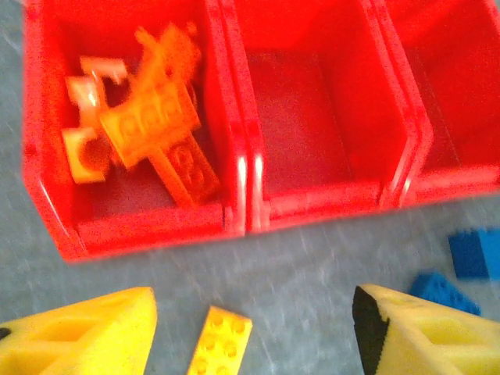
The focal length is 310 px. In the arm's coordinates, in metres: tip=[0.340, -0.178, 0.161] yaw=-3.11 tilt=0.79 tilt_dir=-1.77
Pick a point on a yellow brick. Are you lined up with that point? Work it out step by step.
Yellow brick: at (220, 342)
Going straight down, the gripper lands at: (208, 293)
Error right in the picture ≈ 0.009 m
Error up in the picture ≈ -0.033 m
Picture right, in the arm's axes = (cos(yaw), sin(yaw)) = (cos(-3.11), sin(-3.11)) = (-1.000, -0.032)
Picture up, in the arm's axes = (-sin(yaw), cos(yaw)) = (0.032, -1.000)
Move = error right × picture right + error up × picture up = 0.009 × (-1.000, -0.032) + (-0.033) × (0.032, -1.000) = (-0.010, 0.033) m
Goal = tip + move = (0.340, -0.178) + (-0.010, 0.033) = (0.330, -0.145) m
Length of the move = √((-0.010)² + 0.033²) = 0.034 m
Lined up (within 0.02 m)? 0.034 ≥ 0.02, so no
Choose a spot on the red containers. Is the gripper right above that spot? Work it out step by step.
Red containers: at (252, 180)
Going straight down, the gripper lands at: (208, 293)
Error right in the picture ≈ 0.020 m
Error up in the picture ≈ 0.067 m
Picture right, in the arm's axes = (cos(yaw), sin(yaw)) = (cos(-3.11), sin(-3.11)) = (-1.000, -0.032)
Picture up, in the arm's axes = (-sin(yaw), cos(yaw)) = (0.032, -1.000)
Move = error right × picture right + error up × picture up = 0.020 × (-1.000, -0.032) + 0.067 × (0.032, -1.000) = (-0.018, -0.068) m
Goal = tip + move = (0.340, -0.178) + (-0.018, -0.068) = (0.322, -0.246) m
Length of the move = √((-0.018)² + (-0.068)²) = 0.070 m
Lined up (within 0.02 m)? 0.070 ≥ 0.02, so no
